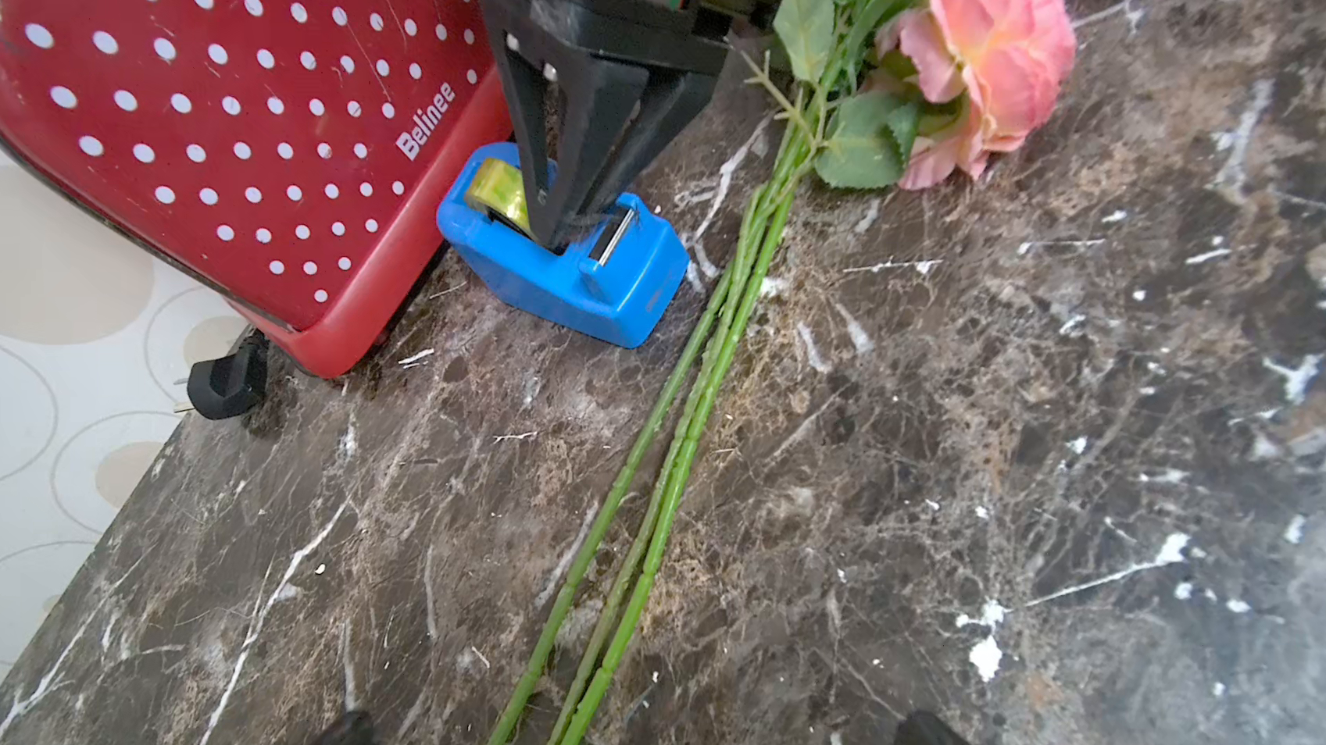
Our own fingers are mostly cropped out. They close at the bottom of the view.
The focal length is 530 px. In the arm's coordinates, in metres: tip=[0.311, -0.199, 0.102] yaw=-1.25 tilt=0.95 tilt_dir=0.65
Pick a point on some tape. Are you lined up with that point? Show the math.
Tape: pixel (495, 184)
Where the gripper would land, going straight down: (757, 710)
Gap right in the picture: about -0.080 m
Gap up in the picture: about 0.192 m
Picture right, in the arm's axes = (cos(yaw), sin(yaw)) = (cos(-1.25), sin(-1.25)) = (0.315, -0.949)
Picture up, in the arm's axes = (-sin(yaw), cos(yaw)) = (0.949, 0.315)
Move = gap right * picture right + gap up * picture up = -0.080 * (0.315, -0.949) + 0.192 * (0.949, 0.315) = (0.157, 0.136) m
Target = tip + move = (0.311, -0.199) + (0.157, 0.136) = (0.468, -0.063) m
Distance to move = sqrt(0.157^2 + 0.136^2) = 0.208 m
Lined up (within 0.02 m)? 0.208 >= 0.02, so no
